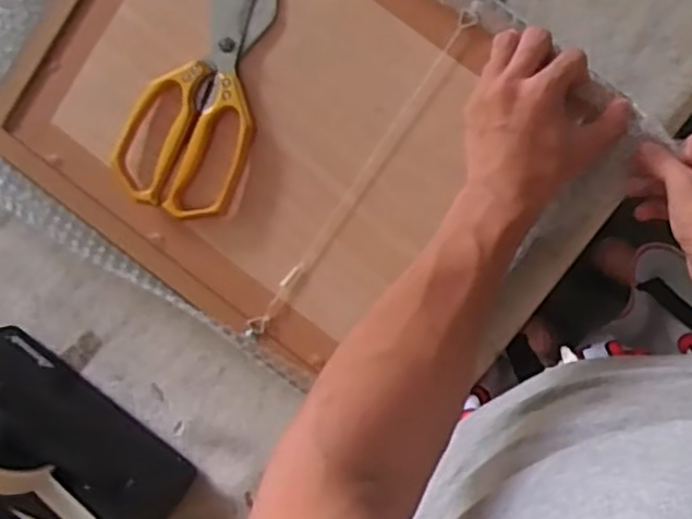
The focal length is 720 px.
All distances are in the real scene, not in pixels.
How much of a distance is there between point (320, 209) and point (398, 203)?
0.196 feet

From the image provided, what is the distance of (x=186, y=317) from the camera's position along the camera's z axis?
609mm

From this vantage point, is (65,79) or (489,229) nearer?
(489,229)

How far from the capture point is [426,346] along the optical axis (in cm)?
35.0

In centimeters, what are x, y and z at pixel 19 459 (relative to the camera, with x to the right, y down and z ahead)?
(-23.2, 14.4, 55.6)

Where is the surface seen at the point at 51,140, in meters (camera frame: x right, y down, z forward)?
(-0.232, -0.096, 0.616)

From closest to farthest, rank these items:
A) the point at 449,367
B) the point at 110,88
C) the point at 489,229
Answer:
the point at 449,367
the point at 489,229
the point at 110,88

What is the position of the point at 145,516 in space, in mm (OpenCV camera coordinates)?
(-163, 213, 623)

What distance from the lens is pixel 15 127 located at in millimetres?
618

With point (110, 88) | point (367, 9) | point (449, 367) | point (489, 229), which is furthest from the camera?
point (110, 88)

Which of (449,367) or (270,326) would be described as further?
(270,326)

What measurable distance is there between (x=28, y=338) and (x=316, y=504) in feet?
1.471

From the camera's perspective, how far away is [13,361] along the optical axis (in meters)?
0.613

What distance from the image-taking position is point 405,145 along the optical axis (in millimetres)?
540

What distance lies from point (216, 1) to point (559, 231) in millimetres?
312

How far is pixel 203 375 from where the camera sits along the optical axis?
61.5 cm

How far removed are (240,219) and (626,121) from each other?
298mm

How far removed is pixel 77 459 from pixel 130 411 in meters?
0.058

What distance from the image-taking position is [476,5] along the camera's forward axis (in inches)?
20.17

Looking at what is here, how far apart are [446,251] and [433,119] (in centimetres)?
15.9

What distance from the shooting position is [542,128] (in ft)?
1.444

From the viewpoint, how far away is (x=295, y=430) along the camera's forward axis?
31.1cm

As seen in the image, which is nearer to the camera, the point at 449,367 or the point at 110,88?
the point at 449,367
